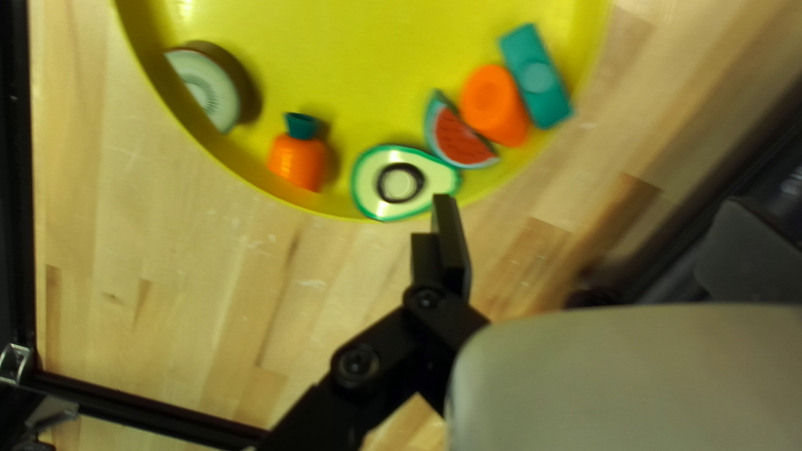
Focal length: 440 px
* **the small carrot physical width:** 0.03 m.
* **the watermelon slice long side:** 0.05 m.
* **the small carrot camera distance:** 0.26 m.
